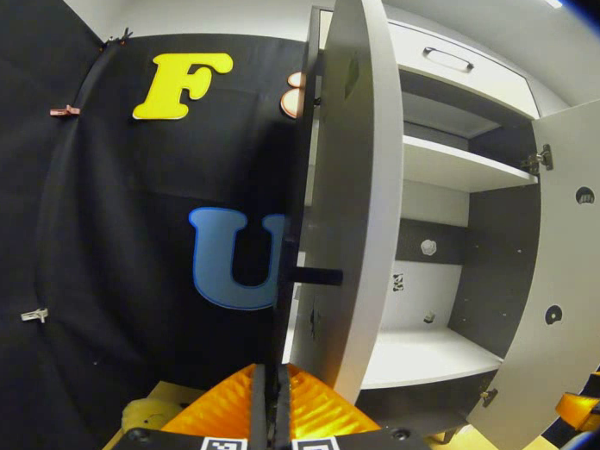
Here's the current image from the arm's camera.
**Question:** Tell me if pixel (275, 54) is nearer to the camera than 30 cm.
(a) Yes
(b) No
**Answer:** (b) No

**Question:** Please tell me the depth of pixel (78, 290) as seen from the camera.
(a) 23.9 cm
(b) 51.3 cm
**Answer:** (b) 51.3 cm

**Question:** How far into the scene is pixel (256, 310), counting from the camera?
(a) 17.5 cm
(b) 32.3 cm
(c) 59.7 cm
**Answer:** (c) 59.7 cm

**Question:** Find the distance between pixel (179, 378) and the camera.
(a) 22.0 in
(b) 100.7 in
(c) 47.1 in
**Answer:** (a) 22.0 in

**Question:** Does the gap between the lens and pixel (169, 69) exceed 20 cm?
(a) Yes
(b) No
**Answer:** (a) Yes

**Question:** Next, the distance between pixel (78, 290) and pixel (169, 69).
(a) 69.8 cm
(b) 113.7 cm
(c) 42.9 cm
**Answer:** (a) 69.8 cm

